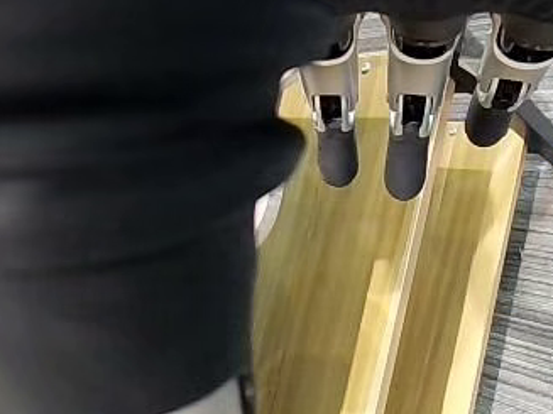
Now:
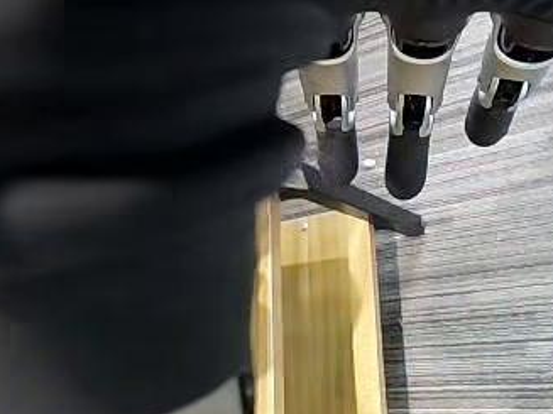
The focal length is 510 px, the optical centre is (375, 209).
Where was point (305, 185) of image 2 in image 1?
hidden
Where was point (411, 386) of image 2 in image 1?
[515, 316]
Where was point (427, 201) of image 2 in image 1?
out of view
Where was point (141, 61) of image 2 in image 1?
on the gripper
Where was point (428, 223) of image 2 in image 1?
out of view
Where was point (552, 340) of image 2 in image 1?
out of view
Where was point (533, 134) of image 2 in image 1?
out of view
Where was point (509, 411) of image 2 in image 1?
out of view
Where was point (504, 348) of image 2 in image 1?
out of view
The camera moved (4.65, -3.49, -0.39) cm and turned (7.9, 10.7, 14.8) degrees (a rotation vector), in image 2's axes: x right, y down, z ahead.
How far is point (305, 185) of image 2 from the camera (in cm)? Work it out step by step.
Same point in image 1: hidden, so can't triangulate
Estimated depth ~ 43.0 cm
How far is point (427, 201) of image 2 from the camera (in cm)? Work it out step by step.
Same point in image 1: out of view, so can't triangulate
Estimated depth ~ 63.0 cm
